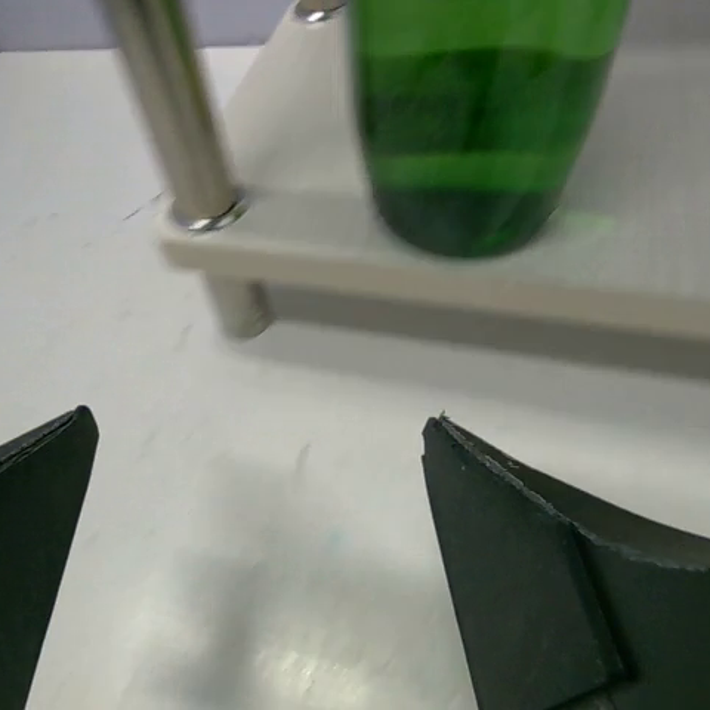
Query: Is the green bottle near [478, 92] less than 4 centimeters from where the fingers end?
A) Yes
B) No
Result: B
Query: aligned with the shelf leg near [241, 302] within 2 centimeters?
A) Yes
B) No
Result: B
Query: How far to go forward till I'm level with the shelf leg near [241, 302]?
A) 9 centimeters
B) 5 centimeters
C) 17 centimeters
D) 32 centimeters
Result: A
